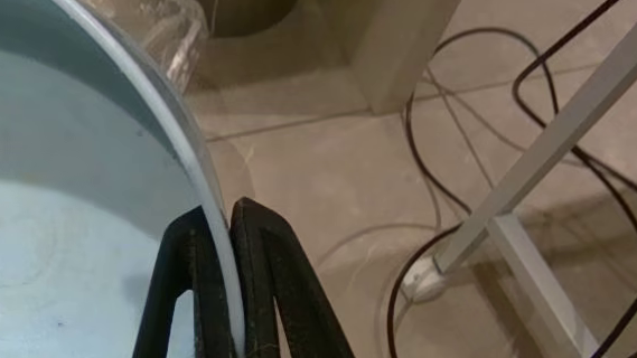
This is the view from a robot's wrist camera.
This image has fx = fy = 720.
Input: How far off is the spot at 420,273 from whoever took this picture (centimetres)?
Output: 80.8cm
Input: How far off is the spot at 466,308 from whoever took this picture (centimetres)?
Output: 84.4cm
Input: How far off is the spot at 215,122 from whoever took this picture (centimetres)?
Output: 90.1cm
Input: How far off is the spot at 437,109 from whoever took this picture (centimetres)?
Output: 99.1cm
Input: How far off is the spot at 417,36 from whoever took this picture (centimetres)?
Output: 85.5cm
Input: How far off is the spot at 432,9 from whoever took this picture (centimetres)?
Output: 82.5cm
